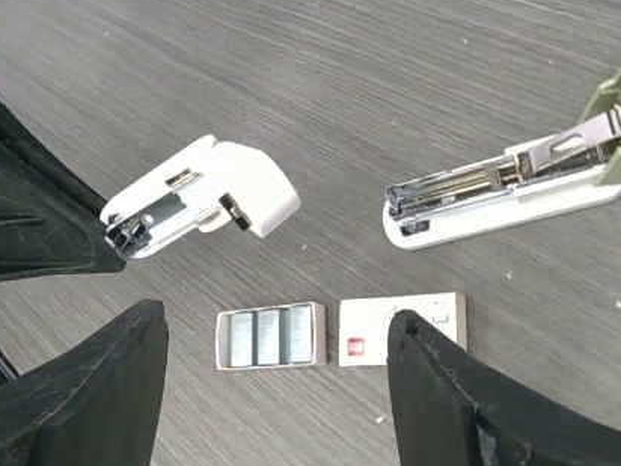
Work out which of the spot at (480,44) and the spot at (32,392) is closer to the camera.
spot at (32,392)

Depth of the spot at (284,130) from the viewer? In inches, please. Leave out the unit.
14.4

Tell me the distance from the camera to the spot at (267,374). In inches, please. Leave out the unit.
12.9

Which sits in front relative to the camera, the spot at (104,216) or the spot at (489,457)?
spot at (489,457)

20 inches: is the spot at (540,334) farther than that from the camera? Reply YES or NO.
NO.

How far is the spot at (267,374) away from the spot at (489,457)? In inches, please. Leave out the unit.
10.3

Tell me how far it is between the spot at (540,334) and the spot at (32,392). In inches, please. Leave out the unit.
9.1

